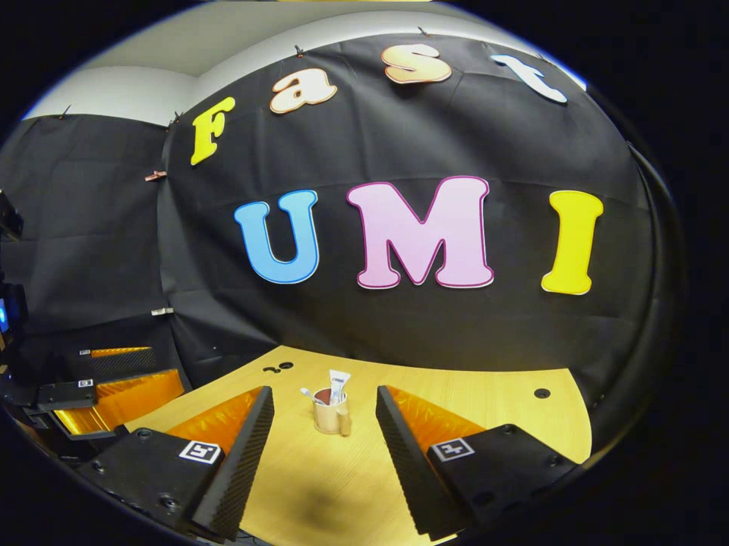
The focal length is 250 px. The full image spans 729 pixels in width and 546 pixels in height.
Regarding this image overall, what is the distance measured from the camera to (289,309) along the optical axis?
0.812m

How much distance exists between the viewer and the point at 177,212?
0.785 meters

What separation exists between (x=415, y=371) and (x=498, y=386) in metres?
0.281

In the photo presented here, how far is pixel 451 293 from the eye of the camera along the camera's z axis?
2.004ft

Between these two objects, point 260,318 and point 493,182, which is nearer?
point 493,182

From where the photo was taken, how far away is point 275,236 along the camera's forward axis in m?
0.709

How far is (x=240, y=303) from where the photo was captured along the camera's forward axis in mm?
851

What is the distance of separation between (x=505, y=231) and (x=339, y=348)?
0.685 meters

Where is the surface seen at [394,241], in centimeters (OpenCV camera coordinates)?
(7.8, -9.1, 61.8)

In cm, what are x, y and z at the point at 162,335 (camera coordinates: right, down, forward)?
(-83.7, 30.2, 73.4)

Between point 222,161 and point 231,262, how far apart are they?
0.431 meters

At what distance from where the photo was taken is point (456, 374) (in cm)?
67.4

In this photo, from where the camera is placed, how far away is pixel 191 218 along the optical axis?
0.775 metres

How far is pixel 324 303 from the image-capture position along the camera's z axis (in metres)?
0.747

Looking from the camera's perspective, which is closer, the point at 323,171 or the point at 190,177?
the point at 323,171

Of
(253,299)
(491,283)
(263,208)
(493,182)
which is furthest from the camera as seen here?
(253,299)

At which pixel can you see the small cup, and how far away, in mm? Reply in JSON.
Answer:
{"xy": [329, 415], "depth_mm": 461}

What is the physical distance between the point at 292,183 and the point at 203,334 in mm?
812
